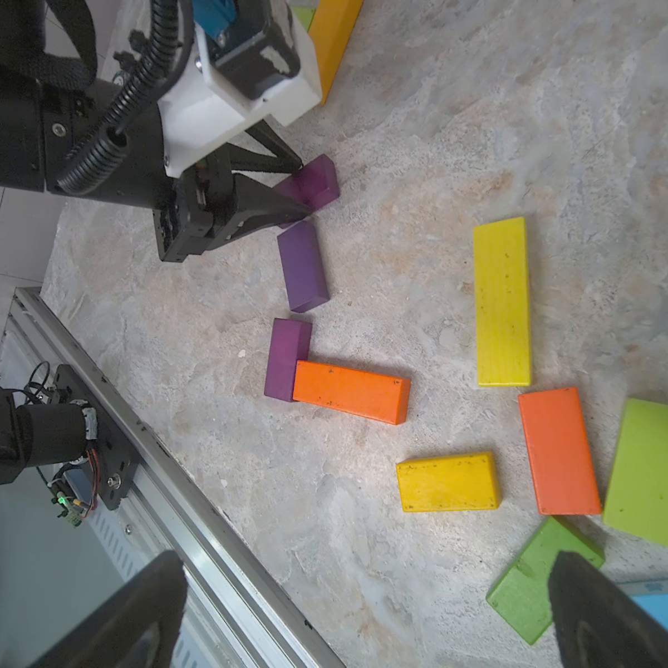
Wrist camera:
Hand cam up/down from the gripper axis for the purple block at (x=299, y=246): up
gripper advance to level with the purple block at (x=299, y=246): 0.238 metres
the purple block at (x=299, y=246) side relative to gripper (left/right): left
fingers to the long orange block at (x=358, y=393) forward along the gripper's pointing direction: 0.161 metres
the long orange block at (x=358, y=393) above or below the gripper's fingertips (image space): above
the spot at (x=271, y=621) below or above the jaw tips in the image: below
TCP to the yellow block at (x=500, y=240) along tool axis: 0.163 metres
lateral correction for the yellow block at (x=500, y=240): right
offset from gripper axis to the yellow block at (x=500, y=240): 0.077 metres to the right / 0.045 metres up
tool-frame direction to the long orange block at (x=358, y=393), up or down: down
